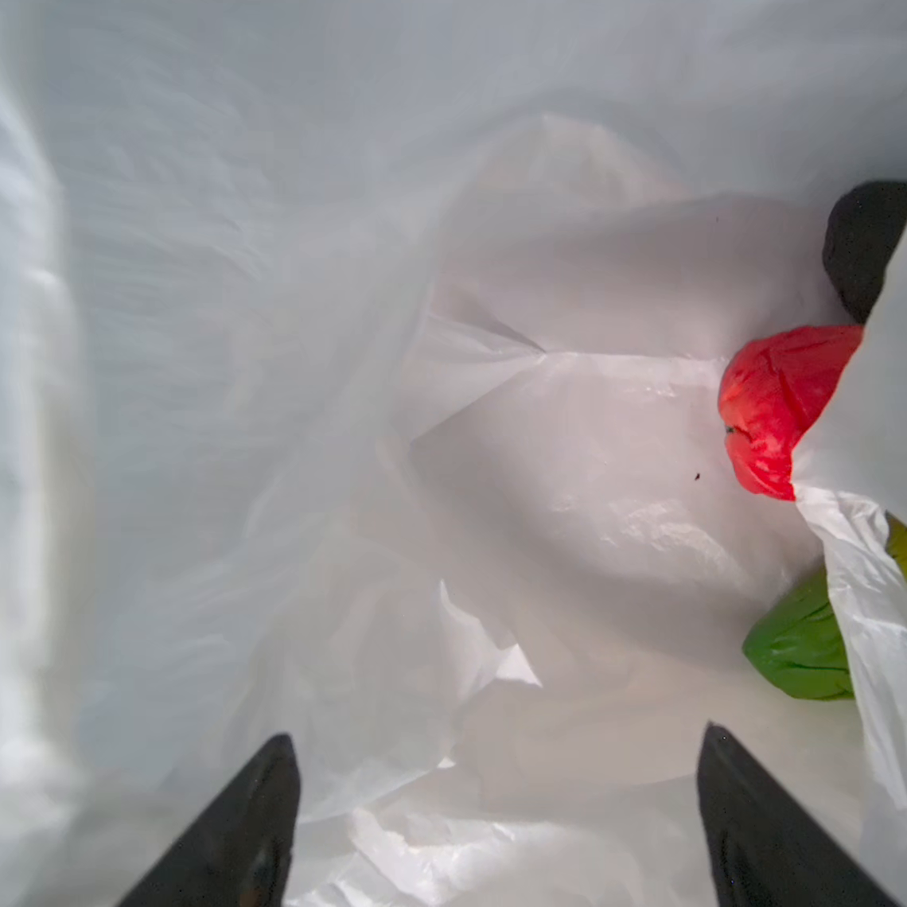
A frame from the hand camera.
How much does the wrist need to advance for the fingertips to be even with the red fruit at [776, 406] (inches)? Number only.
5.0
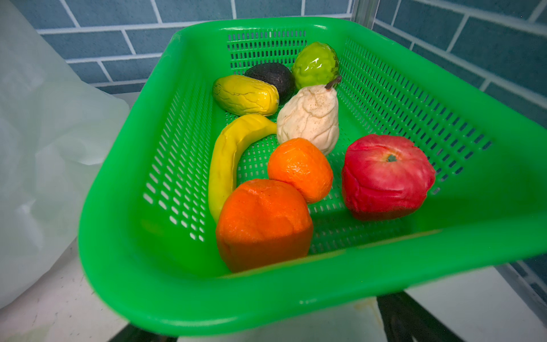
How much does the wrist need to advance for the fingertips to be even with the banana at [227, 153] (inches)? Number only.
5.0
